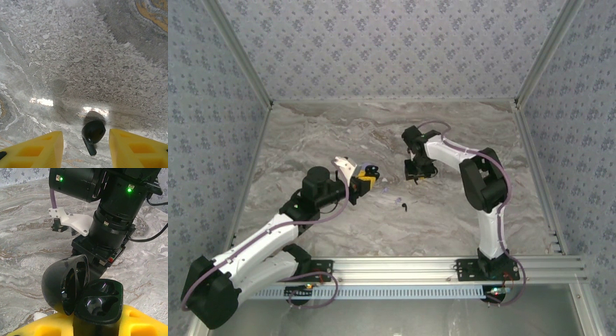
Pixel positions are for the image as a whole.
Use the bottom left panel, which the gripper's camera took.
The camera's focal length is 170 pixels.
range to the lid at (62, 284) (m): 0.07
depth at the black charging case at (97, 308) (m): 0.08
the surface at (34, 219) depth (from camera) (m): 0.46
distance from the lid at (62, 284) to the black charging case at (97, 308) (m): 0.02
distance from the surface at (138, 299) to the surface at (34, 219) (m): 0.33
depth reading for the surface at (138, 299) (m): 0.34
